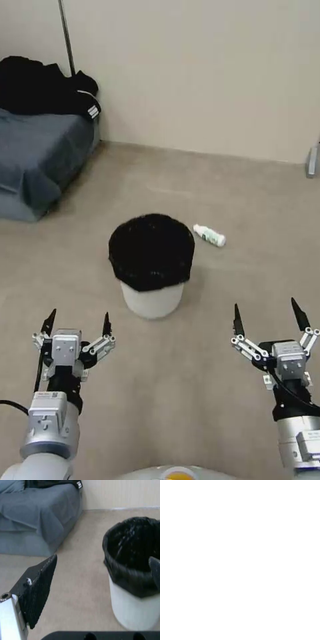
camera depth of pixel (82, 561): 741 millimeters
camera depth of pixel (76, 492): 1065 millimeters
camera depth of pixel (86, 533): 978 millimeters
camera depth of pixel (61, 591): 605 millimeters
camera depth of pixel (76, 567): 714 millimeters
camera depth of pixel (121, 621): 393 millimeters
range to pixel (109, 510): 1239 millimeters
